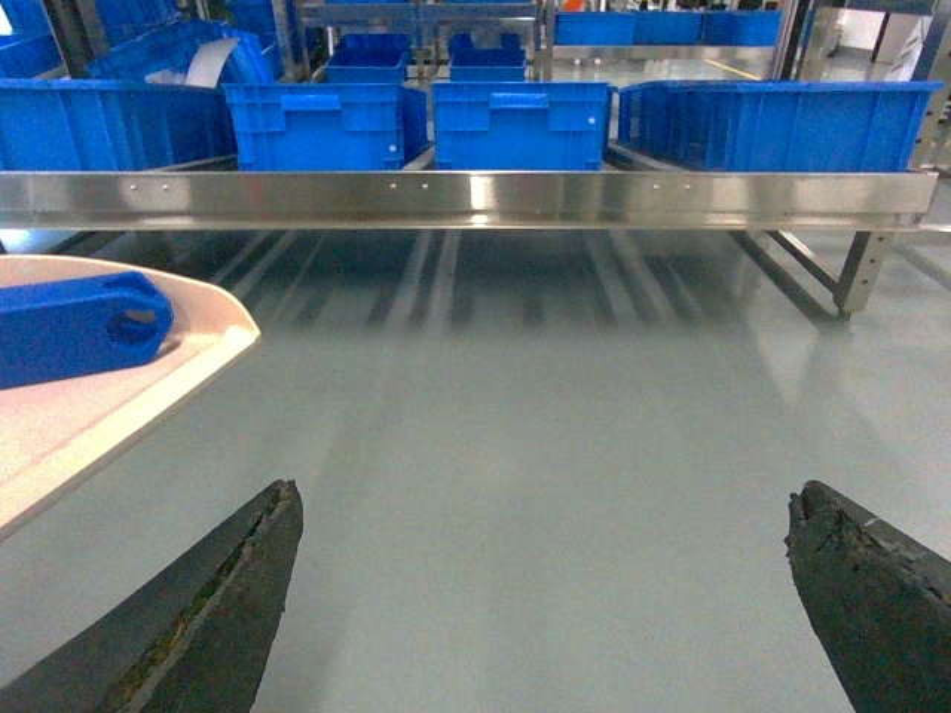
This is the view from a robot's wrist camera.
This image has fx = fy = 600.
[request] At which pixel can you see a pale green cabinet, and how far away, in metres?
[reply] pale green cabinet not found
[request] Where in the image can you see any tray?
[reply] (104, 409)
